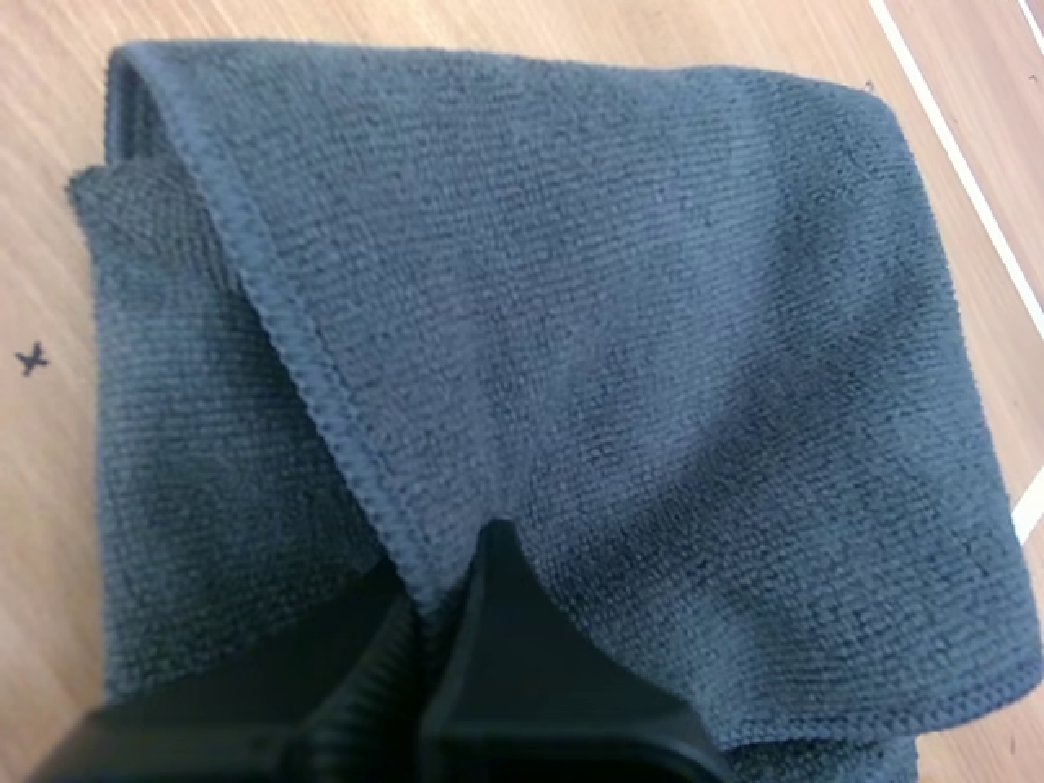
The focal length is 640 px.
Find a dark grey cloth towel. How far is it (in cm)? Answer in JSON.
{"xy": [654, 327], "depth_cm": 13.4}
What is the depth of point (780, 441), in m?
0.137
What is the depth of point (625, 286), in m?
0.130
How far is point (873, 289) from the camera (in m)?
0.148
